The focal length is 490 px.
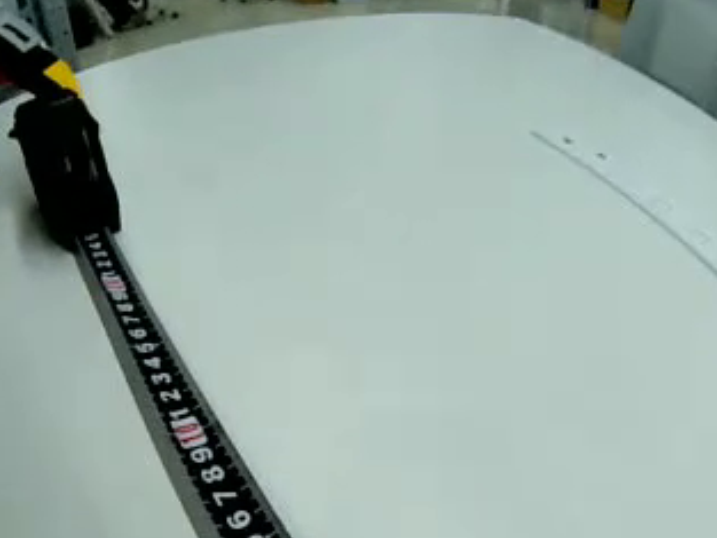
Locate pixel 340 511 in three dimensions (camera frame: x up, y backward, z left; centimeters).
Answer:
(-8.4, -15.3, 0.4)

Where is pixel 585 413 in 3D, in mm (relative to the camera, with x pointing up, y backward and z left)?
(-58, -192, -103)

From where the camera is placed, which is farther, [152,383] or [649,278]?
[649,278]

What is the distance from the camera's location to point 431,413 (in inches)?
7.31

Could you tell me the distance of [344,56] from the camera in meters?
0.53

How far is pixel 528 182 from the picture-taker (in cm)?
31.6

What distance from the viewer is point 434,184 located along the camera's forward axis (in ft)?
0.99

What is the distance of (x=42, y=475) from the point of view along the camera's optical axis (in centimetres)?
14.6

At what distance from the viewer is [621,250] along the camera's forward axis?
276 millimetres

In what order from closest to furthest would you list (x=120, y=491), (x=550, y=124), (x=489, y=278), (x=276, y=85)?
(x=120, y=491) → (x=489, y=278) → (x=550, y=124) → (x=276, y=85)

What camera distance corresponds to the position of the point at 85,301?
0.720 feet

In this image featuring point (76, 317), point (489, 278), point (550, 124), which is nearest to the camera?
point (76, 317)

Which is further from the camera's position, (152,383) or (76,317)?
(76,317)

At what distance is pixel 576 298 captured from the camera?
241mm

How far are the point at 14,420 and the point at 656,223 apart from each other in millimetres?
405

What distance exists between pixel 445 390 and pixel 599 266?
13.7 centimetres

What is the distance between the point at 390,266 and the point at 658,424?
0.15 m

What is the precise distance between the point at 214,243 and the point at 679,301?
28.0cm

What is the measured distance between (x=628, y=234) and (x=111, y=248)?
0.32 meters

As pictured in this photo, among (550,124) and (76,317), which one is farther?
(550,124)

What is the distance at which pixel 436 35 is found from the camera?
2.024ft

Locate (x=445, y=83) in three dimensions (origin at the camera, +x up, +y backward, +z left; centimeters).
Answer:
(18.4, -45.2, -9.1)

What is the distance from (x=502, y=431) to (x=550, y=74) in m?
0.47
